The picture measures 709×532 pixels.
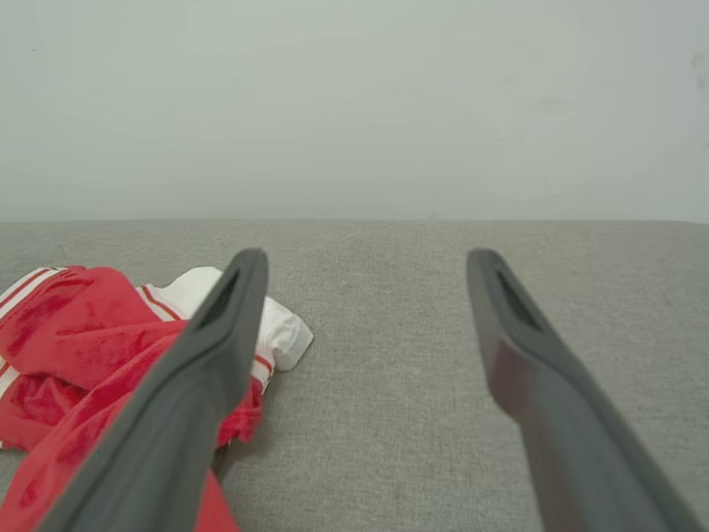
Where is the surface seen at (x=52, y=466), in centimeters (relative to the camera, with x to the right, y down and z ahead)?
(-12.2, 8.1, 20.5)

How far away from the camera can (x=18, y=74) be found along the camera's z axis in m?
0.646

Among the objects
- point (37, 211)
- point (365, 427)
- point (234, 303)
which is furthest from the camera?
point (37, 211)

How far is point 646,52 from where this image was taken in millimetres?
544

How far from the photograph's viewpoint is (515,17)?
541 millimetres

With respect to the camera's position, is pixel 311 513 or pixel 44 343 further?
pixel 44 343

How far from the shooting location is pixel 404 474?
262 millimetres

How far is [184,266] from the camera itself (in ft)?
1.451

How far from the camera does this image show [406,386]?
0.308m

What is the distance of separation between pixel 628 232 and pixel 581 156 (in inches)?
7.65

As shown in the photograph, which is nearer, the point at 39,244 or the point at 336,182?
the point at 39,244

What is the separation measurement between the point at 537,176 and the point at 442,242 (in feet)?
0.859

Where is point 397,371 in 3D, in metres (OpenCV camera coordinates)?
(0.027, 0.066, 0.318)

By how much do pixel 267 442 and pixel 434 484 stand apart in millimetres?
93

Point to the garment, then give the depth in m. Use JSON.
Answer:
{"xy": [45, 342], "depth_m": 0.311}

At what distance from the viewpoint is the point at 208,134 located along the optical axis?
66.1 cm

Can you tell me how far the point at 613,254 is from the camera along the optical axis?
1.391 feet

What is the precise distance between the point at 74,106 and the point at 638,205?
76.7 cm
